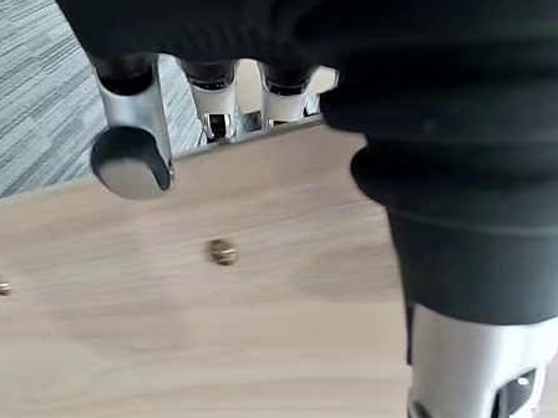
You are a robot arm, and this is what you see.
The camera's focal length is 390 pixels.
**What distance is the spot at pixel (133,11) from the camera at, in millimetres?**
Somewhere near 72 mm.

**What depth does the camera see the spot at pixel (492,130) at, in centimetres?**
About 4.8 cm.

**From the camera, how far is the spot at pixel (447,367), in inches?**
Depth: 2.7 in.

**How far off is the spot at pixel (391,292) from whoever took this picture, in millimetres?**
93 mm, roughly.

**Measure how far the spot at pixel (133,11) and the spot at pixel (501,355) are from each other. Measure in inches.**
~3.3 in

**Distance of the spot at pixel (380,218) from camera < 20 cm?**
Yes.

